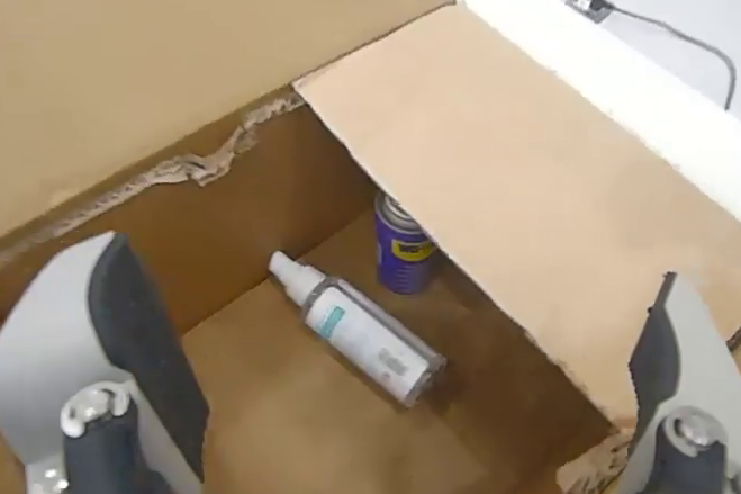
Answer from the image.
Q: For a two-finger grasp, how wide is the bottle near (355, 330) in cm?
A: 4.0 cm
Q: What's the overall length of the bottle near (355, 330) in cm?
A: 13.7 cm
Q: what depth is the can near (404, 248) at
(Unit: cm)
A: 32.5 cm
